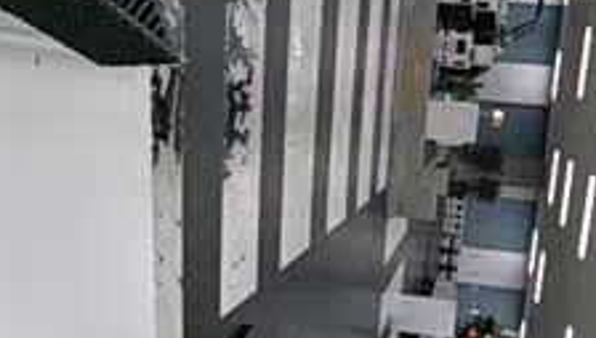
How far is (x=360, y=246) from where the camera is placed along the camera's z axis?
5.35m

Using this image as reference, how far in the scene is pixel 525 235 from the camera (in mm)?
13155

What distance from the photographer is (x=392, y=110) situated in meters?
6.34

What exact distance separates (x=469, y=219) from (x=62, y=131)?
1384.5 cm

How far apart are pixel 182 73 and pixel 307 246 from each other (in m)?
1.87

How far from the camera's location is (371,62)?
4999mm

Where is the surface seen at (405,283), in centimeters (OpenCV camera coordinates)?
(179.8, 190.2, 935.3)

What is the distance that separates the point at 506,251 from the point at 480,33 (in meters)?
6.27

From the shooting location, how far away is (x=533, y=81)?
12871 mm

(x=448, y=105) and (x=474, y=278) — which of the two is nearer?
(x=448, y=105)

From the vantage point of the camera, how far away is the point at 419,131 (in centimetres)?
723.6

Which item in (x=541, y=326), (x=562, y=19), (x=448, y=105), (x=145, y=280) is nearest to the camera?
(x=145, y=280)

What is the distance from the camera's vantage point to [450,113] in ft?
27.91

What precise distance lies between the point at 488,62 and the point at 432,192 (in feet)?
11.73

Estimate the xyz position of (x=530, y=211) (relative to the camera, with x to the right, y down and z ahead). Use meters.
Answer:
(5.541, 0.994, 13.090)

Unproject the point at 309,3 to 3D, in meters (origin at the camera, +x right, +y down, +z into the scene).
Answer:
(0.082, -0.925, 3.352)

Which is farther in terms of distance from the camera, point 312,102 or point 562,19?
point 562,19

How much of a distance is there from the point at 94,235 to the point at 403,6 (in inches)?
244.33

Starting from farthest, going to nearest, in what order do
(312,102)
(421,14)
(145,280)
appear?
(421,14)
(312,102)
(145,280)

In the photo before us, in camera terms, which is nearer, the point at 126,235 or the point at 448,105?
the point at 126,235

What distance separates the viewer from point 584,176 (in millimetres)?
8439

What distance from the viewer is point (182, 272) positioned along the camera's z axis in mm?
2231

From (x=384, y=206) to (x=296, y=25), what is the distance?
11.820ft
